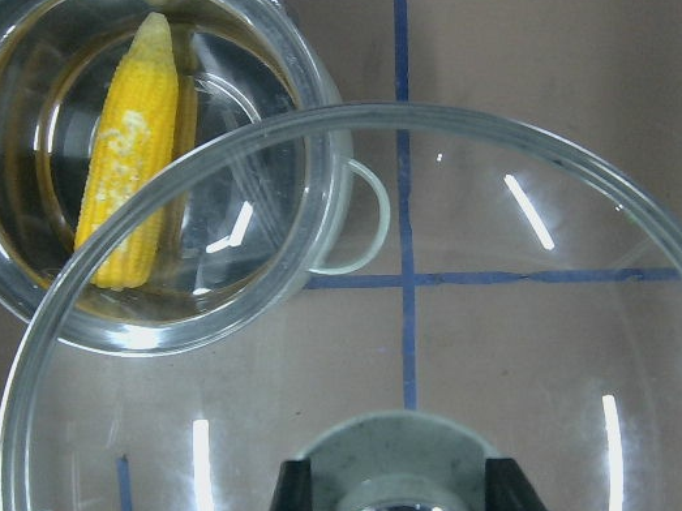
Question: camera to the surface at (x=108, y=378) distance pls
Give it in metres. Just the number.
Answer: 0.512

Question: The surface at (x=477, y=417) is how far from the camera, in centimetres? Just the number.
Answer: 49.2

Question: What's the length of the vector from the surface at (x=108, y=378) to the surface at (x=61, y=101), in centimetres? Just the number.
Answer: 22.7

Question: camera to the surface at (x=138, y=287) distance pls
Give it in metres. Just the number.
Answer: 0.415

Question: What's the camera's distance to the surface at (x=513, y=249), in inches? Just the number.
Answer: 18.8

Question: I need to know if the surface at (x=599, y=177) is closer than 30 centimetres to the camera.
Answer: yes

